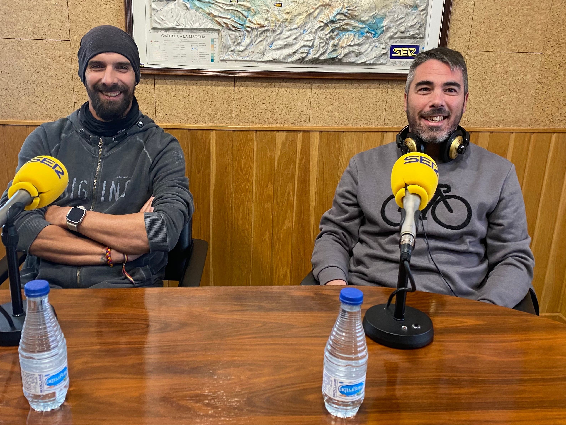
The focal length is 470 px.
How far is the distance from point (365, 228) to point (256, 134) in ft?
2.87

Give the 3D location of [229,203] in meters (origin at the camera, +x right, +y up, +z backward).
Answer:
(-0.28, 0.04, -2.44)

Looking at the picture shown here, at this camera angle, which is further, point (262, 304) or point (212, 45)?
point (212, 45)

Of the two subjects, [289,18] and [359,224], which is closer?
[359,224]

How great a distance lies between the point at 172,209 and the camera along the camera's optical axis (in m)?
1.60

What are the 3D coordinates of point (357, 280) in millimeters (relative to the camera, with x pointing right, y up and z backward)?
(265, -239, -1669)

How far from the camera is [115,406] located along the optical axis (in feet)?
2.62

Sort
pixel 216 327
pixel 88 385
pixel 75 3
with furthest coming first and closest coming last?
pixel 75 3
pixel 216 327
pixel 88 385

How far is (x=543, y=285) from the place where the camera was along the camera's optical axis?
2705mm

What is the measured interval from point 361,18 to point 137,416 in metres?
2.02

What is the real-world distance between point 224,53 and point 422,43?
0.96m

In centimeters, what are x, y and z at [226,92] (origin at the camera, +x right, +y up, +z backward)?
(-28, 58, -228)

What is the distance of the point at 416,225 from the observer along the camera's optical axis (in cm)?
95

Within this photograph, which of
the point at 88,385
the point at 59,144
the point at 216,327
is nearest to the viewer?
the point at 88,385

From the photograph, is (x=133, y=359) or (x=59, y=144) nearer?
(x=133, y=359)

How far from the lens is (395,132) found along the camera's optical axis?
7.93 feet

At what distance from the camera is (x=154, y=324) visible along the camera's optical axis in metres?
1.05

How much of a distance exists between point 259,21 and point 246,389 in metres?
1.80

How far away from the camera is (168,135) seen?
1.85m

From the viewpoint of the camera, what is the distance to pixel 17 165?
2035 mm

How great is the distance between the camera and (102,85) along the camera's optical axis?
5.79 ft

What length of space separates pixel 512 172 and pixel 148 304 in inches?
53.0

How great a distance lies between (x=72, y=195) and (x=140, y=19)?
0.93m
